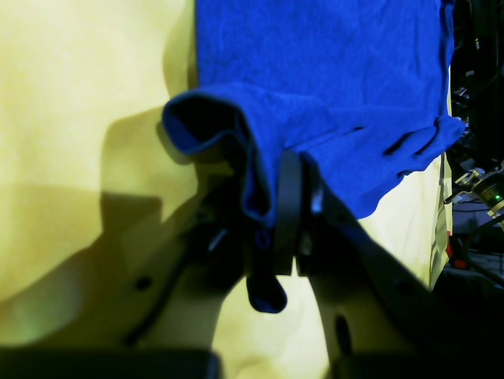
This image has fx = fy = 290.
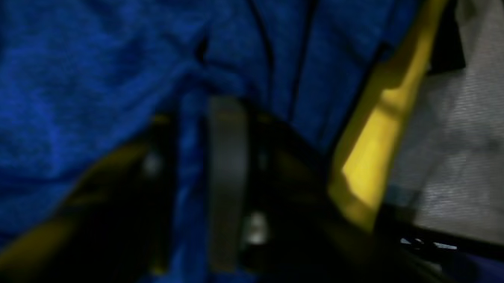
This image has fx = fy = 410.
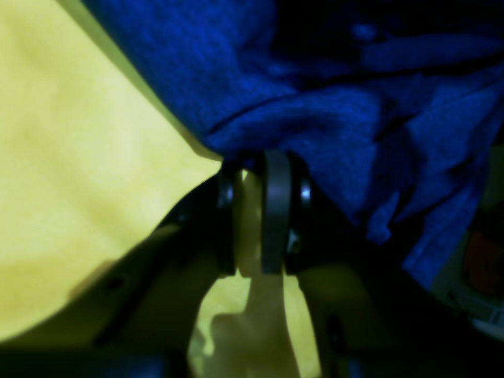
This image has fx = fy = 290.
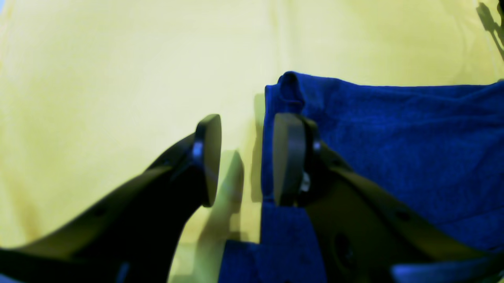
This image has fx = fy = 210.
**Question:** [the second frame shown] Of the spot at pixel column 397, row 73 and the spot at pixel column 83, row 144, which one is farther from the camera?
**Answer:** the spot at pixel column 397, row 73

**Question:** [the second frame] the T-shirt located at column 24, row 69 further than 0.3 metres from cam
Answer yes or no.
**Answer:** no

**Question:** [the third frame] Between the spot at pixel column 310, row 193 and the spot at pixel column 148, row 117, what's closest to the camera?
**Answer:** the spot at pixel column 310, row 193

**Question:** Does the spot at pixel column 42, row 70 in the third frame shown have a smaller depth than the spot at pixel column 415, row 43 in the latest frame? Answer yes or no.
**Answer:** yes

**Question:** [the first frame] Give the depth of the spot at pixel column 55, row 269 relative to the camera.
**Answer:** 0.090 metres

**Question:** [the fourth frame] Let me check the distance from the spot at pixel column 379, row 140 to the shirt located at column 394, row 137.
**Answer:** 0.016 metres

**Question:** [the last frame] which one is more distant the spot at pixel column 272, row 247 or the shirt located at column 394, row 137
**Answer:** the shirt located at column 394, row 137

